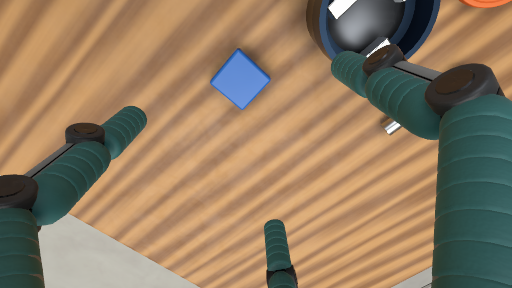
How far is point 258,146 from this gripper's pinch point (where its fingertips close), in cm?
24.7

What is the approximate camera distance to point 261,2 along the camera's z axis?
320 millimetres

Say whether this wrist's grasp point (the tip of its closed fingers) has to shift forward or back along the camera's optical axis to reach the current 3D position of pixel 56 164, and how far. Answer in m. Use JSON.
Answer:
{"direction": "back", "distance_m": 0.073}

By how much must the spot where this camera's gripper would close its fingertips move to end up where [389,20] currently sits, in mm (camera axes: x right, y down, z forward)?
(139, -127, 100)

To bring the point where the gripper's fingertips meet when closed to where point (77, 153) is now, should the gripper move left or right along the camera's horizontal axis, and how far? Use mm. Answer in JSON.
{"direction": "left", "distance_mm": 66}

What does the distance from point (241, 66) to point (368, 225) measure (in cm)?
38.4

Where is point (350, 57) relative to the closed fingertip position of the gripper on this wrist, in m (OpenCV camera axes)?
(0.049, -0.043, -0.040)

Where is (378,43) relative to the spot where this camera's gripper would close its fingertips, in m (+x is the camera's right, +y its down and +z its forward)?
(0.124, -0.100, 0.092)

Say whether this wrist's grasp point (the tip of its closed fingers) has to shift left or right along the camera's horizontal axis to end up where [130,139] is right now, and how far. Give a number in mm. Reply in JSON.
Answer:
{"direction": "left", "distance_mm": 61}

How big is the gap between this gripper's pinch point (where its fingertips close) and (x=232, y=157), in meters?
0.257

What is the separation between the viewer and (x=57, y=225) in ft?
5.105

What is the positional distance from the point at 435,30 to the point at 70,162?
1.375ft

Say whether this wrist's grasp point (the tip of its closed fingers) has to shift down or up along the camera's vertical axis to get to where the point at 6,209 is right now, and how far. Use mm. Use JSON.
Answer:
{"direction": "down", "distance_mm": 18}

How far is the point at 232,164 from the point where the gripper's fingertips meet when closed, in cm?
26.5

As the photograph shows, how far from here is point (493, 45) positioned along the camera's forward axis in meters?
0.353

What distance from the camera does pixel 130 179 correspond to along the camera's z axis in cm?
43.4

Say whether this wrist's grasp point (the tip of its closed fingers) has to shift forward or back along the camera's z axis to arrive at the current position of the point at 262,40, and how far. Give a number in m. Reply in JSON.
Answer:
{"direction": "forward", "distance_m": 0.173}

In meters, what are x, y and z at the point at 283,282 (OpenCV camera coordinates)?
(0.016, 0.080, 0.152)

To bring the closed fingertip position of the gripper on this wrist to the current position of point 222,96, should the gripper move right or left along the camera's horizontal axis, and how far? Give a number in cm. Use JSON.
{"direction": "left", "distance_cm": 4.5}

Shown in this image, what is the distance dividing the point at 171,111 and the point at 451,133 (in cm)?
36.5
